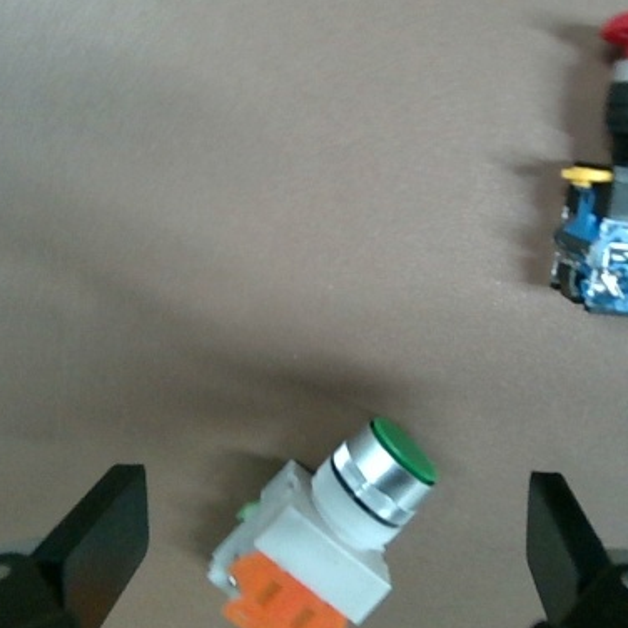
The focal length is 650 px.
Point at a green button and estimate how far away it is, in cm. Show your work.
Pixel: (391, 436)
Endpoints: (374, 419), (435, 480)
Size in pixels = √((435 − 374)² + (480 − 419)²) = 86 px
True size ≈ 2.3 cm
Distance = focal length × true size / size in pixels = 650 × 2.3 / 86 = 17.4 cm
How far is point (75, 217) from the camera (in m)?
0.177
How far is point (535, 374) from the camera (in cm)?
19.6
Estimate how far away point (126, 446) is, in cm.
18.5
